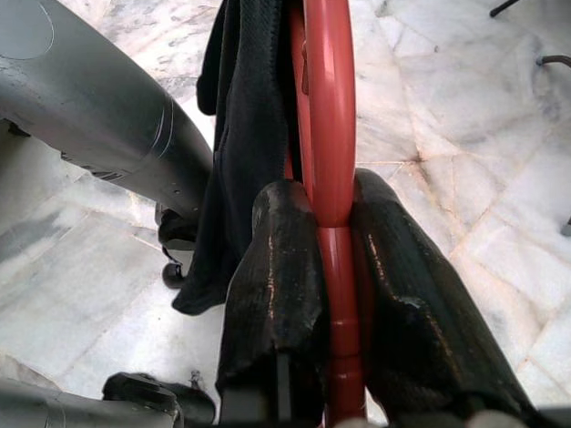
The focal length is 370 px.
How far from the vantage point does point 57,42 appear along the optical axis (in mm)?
211

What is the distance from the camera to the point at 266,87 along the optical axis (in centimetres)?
10.0

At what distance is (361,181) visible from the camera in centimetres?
7.9

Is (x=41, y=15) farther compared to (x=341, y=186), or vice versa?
(x=41, y=15)

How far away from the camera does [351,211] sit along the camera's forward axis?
7.5 centimetres

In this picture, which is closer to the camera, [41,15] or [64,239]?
[41,15]

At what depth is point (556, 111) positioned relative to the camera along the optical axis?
1.099m

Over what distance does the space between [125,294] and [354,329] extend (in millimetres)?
811

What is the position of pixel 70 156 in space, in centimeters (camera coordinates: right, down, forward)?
(-15.9, -4.3, 26.7)

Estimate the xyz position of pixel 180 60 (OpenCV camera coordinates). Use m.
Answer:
(-0.317, -0.464, 1.087)

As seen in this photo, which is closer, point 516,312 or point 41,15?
point 41,15

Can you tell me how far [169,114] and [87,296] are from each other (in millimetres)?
638

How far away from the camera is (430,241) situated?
0.066 metres

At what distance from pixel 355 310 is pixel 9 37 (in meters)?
0.232

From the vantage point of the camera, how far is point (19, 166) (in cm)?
90.1

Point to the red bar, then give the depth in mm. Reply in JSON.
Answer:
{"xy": [329, 112], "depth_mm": 67}

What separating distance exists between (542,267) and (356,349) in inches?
40.27

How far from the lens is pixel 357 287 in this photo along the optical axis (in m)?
0.069
